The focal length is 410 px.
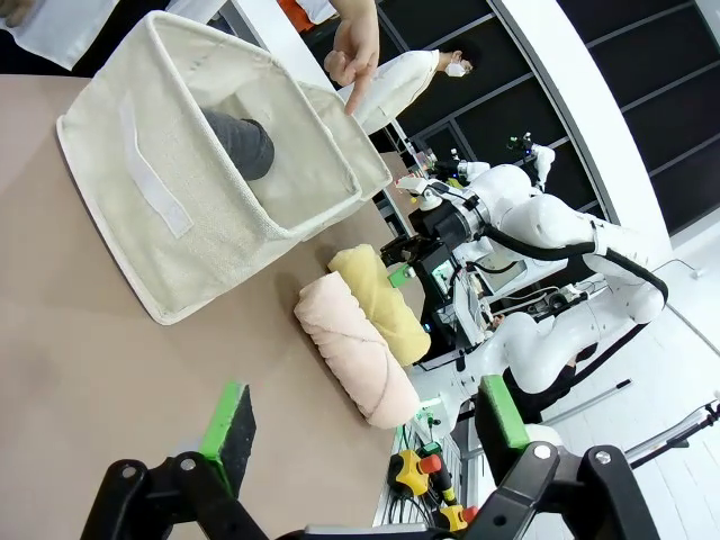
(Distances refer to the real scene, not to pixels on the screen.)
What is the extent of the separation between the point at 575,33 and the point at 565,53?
0.968 ft

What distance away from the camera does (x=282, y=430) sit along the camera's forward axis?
376 millimetres

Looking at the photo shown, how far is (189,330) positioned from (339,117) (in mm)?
597

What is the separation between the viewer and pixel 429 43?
405.0 cm

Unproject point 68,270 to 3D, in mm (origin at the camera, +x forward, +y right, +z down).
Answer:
(244, -211, -4)

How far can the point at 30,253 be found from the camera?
0.218 meters

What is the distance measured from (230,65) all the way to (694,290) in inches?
171.12

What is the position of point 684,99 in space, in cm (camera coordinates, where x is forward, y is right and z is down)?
(326.8, 370.3, -201.7)

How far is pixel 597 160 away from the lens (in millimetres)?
3785

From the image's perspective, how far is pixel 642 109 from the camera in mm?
3493

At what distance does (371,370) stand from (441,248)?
247 mm

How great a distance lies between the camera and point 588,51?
3473 mm

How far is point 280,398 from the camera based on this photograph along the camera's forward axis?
396 millimetres

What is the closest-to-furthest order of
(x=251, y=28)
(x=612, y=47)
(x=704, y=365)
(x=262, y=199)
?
(x=262, y=199), (x=251, y=28), (x=704, y=365), (x=612, y=47)

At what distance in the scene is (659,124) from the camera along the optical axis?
3.475 m

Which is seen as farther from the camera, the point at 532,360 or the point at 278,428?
the point at 532,360

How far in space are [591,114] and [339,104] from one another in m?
4.094

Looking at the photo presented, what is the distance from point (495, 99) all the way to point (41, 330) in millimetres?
4692

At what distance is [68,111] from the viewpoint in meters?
0.272

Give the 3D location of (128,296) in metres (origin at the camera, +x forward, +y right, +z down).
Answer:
(0.289, -0.183, 0.016)

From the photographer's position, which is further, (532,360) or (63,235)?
(532,360)

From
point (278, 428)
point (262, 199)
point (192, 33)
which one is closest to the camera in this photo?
point (192, 33)
